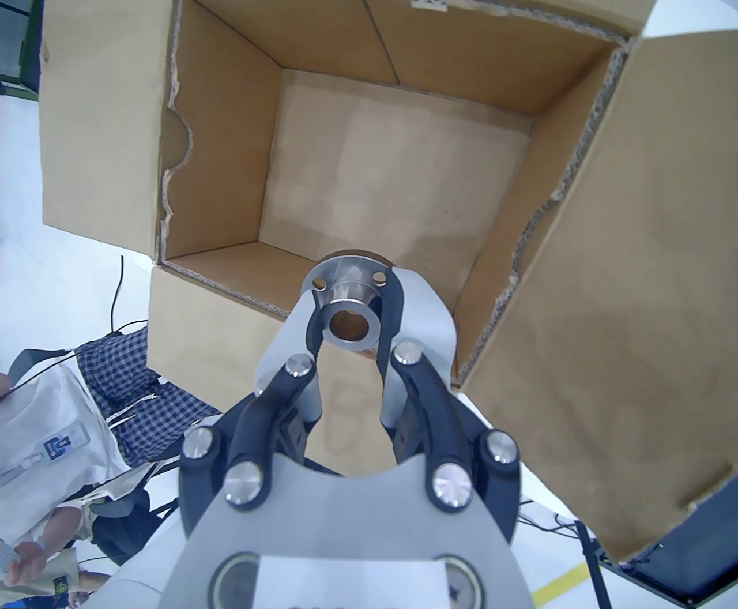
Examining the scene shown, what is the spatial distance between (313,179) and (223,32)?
160 mm

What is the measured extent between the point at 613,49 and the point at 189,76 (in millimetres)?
297

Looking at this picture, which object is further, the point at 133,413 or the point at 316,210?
the point at 133,413

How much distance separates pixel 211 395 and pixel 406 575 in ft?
0.92

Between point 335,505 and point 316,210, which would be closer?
point 335,505

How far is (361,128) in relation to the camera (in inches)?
12.26

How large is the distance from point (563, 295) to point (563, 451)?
83mm

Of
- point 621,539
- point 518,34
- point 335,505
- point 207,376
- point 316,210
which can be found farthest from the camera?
point 316,210

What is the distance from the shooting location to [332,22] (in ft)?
0.63

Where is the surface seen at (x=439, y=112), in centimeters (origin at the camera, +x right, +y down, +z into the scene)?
(8.7, -19.1, 28.2)

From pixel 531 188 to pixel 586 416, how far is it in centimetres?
16.2

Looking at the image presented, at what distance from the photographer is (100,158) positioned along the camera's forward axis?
8.93 inches

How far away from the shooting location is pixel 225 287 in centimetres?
25.2

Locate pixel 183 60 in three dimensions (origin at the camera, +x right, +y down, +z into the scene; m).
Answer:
(-0.138, -0.187, 0.207)

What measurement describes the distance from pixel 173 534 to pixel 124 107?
0.49 metres

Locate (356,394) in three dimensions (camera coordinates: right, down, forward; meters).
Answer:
(0.000, 0.084, 0.226)

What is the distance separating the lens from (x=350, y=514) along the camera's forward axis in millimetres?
53

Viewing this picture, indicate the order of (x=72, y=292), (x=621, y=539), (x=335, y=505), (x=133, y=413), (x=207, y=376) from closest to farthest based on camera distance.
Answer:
(x=335, y=505), (x=621, y=539), (x=207, y=376), (x=133, y=413), (x=72, y=292)

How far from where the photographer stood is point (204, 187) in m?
0.28

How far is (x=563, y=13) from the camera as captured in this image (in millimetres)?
121

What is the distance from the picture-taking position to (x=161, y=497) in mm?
1327

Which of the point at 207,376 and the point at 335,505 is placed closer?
the point at 335,505

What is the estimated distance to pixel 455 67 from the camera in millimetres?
212
